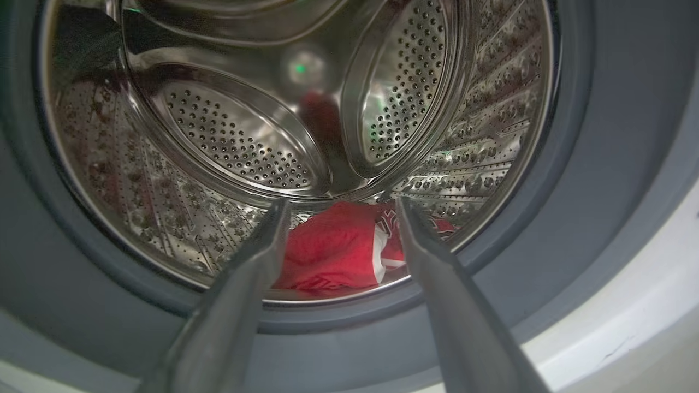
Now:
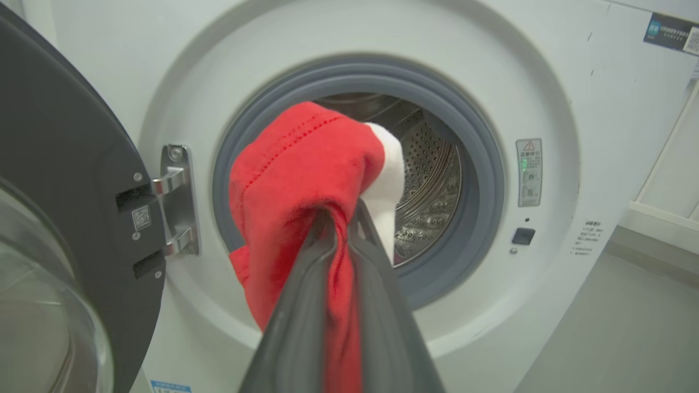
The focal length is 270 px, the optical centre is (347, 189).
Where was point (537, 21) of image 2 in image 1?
out of view
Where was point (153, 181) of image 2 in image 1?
out of view
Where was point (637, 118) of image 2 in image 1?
out of view
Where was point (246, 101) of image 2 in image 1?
out of view
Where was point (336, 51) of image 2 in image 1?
out of view
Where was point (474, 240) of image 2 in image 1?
[628, 215]
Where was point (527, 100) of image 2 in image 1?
out of view
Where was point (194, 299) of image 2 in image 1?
out of view
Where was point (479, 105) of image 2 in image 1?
out of view
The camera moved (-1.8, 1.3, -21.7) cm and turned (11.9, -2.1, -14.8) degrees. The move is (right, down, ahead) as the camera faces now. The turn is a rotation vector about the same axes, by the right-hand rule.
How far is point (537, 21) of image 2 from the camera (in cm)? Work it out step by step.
Same point in image 1: out of view, so can't triangulate
Depth ≈ 22.5 cm
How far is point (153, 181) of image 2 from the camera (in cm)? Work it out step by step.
Same point in image 1: out of view, so can't triangulate
Depth ≈ 26.6 cm
